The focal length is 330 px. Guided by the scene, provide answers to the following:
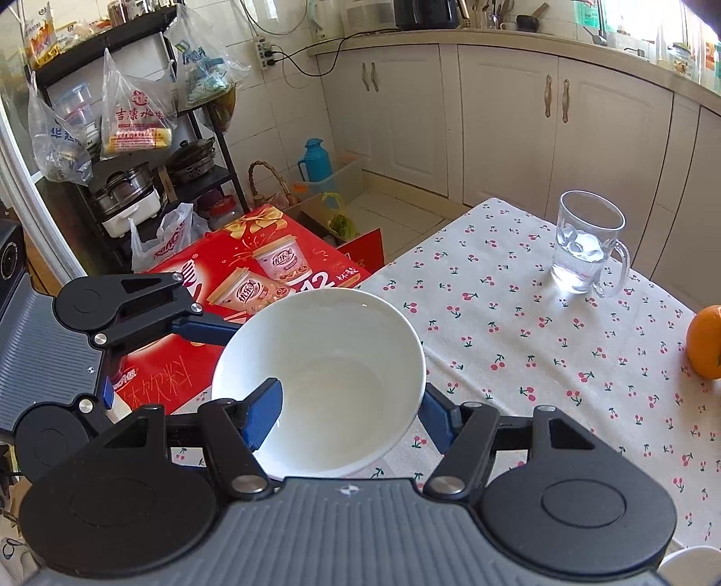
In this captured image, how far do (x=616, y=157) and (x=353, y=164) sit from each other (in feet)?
4.043

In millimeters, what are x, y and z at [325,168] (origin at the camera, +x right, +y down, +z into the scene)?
(-115, -679, 1517)

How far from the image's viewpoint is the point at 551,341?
0.288 metres

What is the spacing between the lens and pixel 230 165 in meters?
1.141

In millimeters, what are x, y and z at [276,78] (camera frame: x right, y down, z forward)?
(-348, -1120, 1318)

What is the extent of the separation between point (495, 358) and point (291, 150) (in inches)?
64.65

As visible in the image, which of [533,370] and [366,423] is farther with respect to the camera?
[533,370]

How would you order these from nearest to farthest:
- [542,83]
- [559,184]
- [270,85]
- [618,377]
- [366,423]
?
[366,423]
[618,377]
[542,83]
[559,184]
[270,85]

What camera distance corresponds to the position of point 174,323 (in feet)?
0.557

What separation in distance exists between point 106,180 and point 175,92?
537 millimetres

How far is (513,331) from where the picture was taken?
0.998 feet

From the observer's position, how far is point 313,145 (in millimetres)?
1445

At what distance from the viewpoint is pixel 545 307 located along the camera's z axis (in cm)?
31.9

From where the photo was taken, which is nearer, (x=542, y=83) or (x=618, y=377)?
(x=618, y=377)

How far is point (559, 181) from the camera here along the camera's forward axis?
89.4cm

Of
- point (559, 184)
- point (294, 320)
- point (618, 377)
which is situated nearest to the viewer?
point (294, 320)

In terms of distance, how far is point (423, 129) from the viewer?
4.012 feet

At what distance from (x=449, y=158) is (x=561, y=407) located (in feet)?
4.017

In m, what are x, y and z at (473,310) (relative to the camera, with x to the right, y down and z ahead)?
(0.129, 0.000, 0.332)

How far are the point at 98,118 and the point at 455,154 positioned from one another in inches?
55.04

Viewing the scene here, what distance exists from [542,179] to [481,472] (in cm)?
118.4

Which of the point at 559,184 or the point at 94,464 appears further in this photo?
the point at 559,184

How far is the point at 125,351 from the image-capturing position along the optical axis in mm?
150
